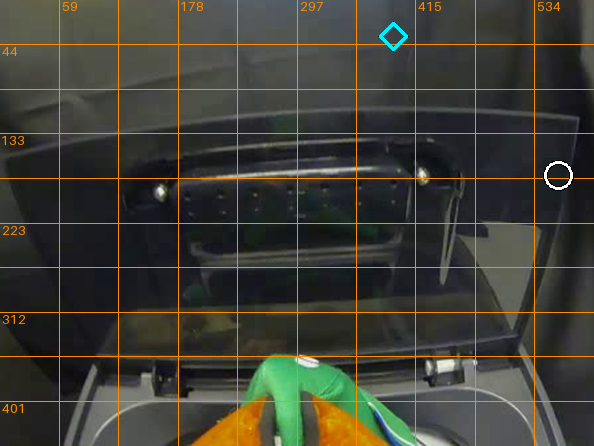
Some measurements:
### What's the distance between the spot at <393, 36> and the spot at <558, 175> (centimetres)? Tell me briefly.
Roughly 60.1 centimetres.

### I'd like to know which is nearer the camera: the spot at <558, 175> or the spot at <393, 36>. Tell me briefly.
Should be the spot at <558, 175>.

